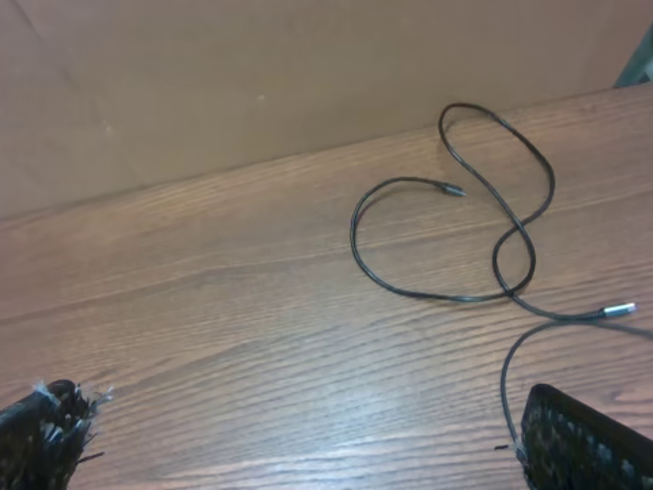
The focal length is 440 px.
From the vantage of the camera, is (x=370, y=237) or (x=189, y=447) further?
(x=370, y=237)

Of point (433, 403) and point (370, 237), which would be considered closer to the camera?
point (433, 403)

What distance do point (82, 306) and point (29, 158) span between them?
201 millimetres

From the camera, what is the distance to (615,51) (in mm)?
562

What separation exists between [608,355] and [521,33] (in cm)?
36.6

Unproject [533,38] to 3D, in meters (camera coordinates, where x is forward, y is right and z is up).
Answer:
(0.523, 0.244, 0.242)

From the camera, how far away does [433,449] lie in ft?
1.382

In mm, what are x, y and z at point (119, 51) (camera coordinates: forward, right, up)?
(444, -215, 201)

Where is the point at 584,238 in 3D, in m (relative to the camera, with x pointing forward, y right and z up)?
(0.512, 0.294, 0.007)

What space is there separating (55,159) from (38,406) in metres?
0.578

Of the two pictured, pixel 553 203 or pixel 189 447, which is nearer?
pixel 189 447

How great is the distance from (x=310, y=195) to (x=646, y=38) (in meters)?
0.458

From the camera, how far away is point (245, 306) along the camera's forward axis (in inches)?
20.23

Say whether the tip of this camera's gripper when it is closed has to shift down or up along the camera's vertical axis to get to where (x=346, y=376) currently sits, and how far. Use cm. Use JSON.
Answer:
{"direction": "down", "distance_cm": 10.3}

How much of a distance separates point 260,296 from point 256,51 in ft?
0.900

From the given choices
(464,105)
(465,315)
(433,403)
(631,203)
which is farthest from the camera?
(464,105)

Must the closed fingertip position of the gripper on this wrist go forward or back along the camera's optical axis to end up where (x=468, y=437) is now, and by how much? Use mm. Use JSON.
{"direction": "forward", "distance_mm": 328}

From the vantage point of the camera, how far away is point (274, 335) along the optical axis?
0.493 metres

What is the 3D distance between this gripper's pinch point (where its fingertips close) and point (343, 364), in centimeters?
38.7

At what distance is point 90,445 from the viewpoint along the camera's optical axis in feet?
1.489

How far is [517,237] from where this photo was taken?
52.1 cm

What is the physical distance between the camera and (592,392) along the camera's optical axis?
0.432 m

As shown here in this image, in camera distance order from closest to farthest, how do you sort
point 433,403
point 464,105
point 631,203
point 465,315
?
point 433,403 → point 465,315 → point 631,203 → point 464,105

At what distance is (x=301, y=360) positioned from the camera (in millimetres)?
476

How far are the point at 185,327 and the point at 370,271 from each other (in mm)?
225

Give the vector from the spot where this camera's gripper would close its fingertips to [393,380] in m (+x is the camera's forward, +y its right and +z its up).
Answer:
(0.361, 0.073, -0.105)

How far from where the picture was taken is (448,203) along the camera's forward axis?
0.553 m
